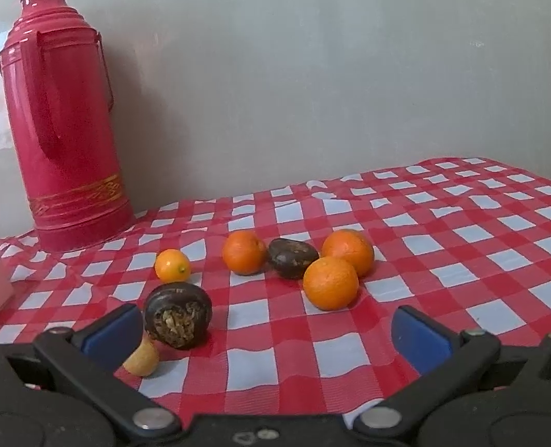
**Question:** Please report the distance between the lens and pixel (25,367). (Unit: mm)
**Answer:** 74mm

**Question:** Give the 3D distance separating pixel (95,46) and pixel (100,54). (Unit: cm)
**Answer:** 2.0cm

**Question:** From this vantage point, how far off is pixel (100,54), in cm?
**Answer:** 46.2cm

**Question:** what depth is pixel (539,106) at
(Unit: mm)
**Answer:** 599mm

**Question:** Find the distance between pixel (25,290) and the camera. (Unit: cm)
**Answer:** 36.0cm

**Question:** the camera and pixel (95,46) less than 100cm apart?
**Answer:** yes

